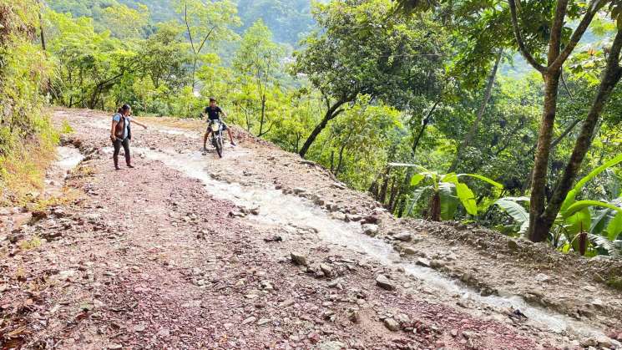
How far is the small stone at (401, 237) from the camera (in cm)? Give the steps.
Opposite edges: (392, 236), (412, 237)
Actual span ≈ 32.3 cm
Apparent span = √((412 − 392)² + (237 − 236)²) = 20 px
Focal length ≈ 370 px
Depth = focal length × actual span ÷ apparent span = 370 × 32.3 ÷ 20 = 597.5 cm
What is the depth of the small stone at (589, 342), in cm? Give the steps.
Opposite edges: (579, 343), (597, 342)
Actual span ≈ 16.1 cm
Apparent span = √((597 − 579)² + (343 − 342)²) = 18 px
Depth = focal length × actual span ÷ apparent span = 370 × 16.1 ÷ 18 = 330.9 cm
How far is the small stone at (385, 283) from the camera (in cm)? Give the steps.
Opposite edges: (377, 276), (394, 289)
Actual span ≈ 25.9 cm
Apparent span = √((394 − 377)² + (289 − 276)²) = 21 px
Depth = focal length × actual span ÷ apparent span = 370 × 25.9 ÷ 21 = 456.3 cm
